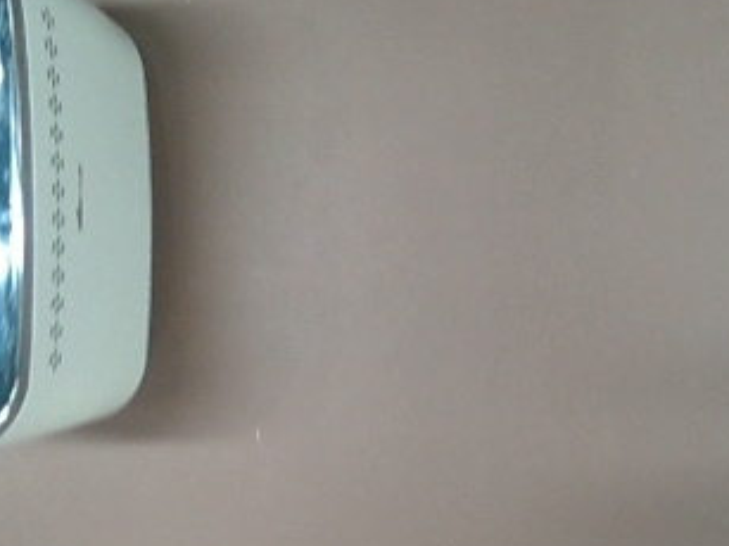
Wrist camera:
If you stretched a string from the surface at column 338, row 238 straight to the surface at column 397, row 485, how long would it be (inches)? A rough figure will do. Approx. 6 inches.
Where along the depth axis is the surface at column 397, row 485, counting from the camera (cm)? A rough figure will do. Approx. 56 centimetres.
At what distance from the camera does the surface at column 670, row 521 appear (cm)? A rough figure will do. Approx. 54 centimetres.
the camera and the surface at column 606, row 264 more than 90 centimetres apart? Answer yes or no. No.
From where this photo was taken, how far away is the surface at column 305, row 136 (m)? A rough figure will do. Approx. 0.57 metres.
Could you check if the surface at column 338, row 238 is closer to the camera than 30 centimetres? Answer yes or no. No.
